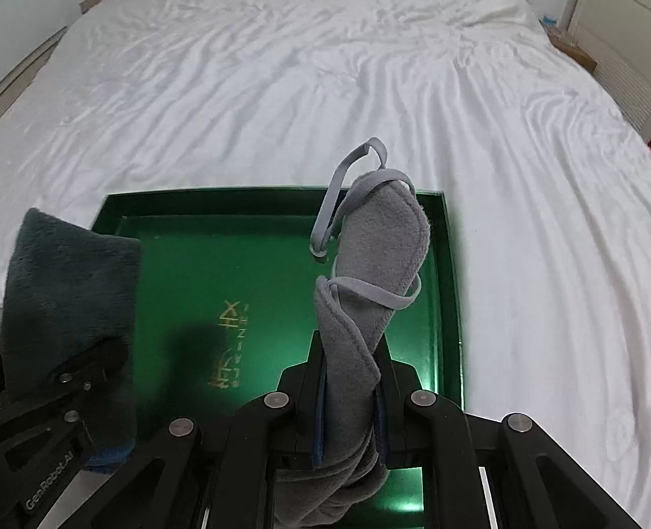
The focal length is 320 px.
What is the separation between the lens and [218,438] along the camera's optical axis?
2.82 inches

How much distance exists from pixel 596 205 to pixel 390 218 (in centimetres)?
37.2

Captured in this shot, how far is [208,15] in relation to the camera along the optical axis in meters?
0.519

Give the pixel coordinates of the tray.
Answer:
[220, 267]

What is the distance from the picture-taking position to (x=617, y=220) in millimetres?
271

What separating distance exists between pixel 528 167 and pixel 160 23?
86.4cm

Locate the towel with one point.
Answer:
(71, 267)

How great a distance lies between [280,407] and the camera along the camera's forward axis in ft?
0.259

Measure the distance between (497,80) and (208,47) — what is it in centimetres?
49.4

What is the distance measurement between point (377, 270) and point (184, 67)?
0.433m

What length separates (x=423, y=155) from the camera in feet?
1.071

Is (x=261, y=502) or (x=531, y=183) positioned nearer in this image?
(x=261, y=502)

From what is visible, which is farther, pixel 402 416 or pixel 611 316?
pixel 611 316

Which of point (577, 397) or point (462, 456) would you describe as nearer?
point (462, 456)

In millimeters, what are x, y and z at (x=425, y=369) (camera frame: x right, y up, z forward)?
(68, -72, 203)

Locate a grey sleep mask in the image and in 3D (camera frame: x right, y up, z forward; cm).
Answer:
(383,236), at (1.8, 0.9, 9.8)

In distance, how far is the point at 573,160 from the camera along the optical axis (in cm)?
32.6

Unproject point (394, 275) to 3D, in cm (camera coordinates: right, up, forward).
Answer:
(2.1, -0.3, 9.7)

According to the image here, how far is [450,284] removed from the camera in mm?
214

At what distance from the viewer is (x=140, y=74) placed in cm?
36.5
